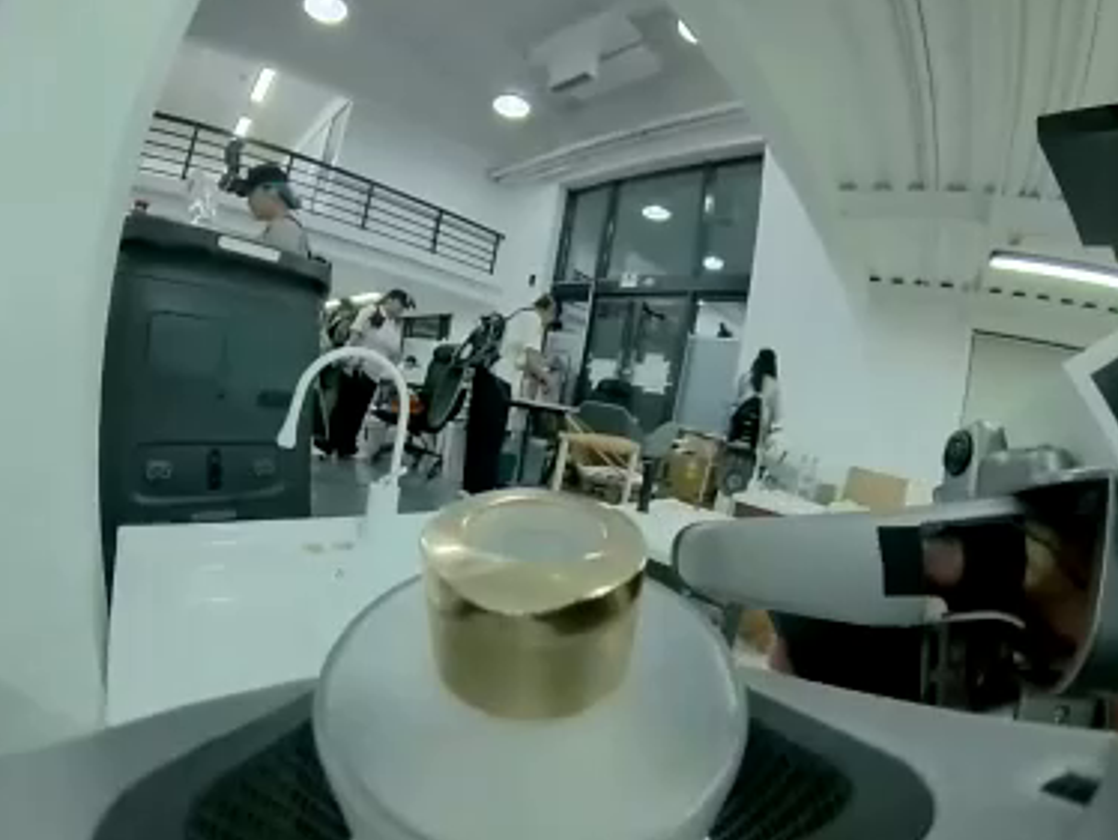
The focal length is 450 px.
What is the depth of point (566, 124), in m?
5.945
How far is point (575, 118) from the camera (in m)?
5.803
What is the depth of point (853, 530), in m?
0.106
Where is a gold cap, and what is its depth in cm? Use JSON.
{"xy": [530, 575], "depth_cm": 7.0}
